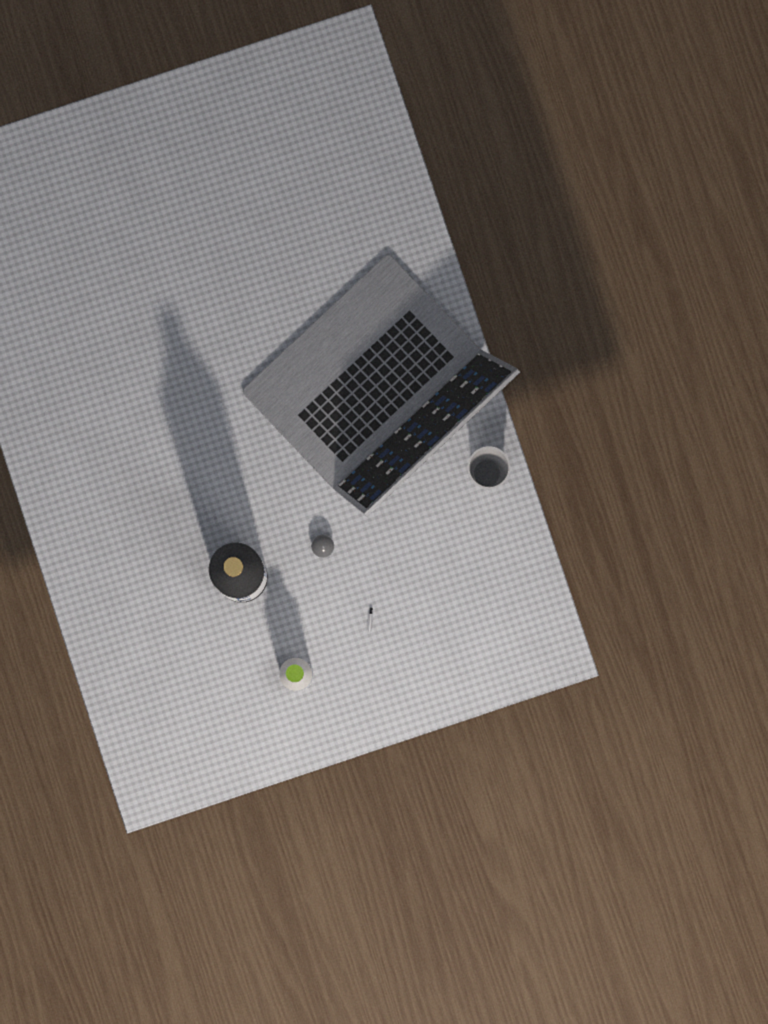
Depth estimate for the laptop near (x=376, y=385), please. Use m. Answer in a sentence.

It's 5.27 m away.

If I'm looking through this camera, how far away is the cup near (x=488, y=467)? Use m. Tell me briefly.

5.27 m from the camera.

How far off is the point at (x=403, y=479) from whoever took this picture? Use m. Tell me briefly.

Approximately 5.06 m.

